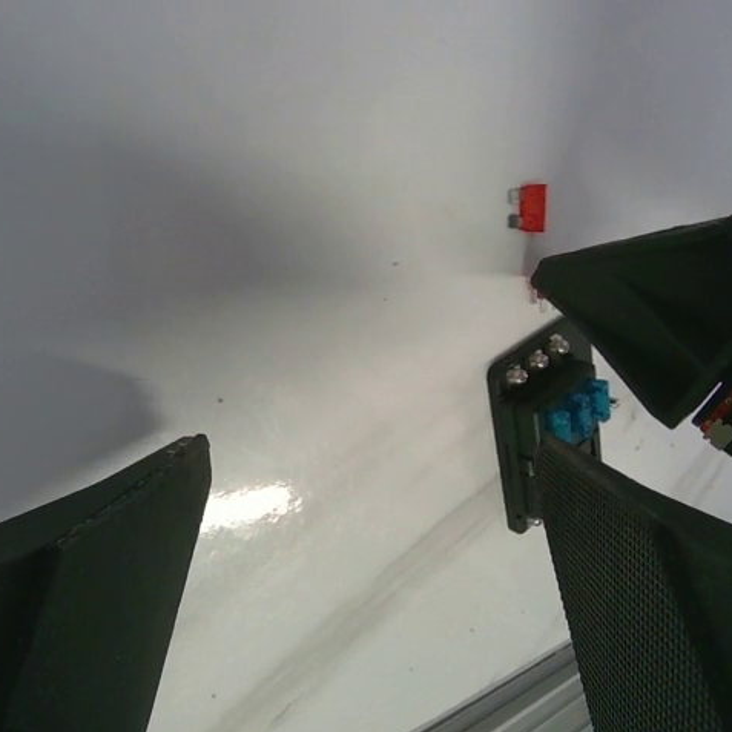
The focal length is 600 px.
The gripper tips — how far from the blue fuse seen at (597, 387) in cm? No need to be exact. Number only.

14

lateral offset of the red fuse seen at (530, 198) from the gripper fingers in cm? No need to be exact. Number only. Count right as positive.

+7

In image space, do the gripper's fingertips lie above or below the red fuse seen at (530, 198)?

below

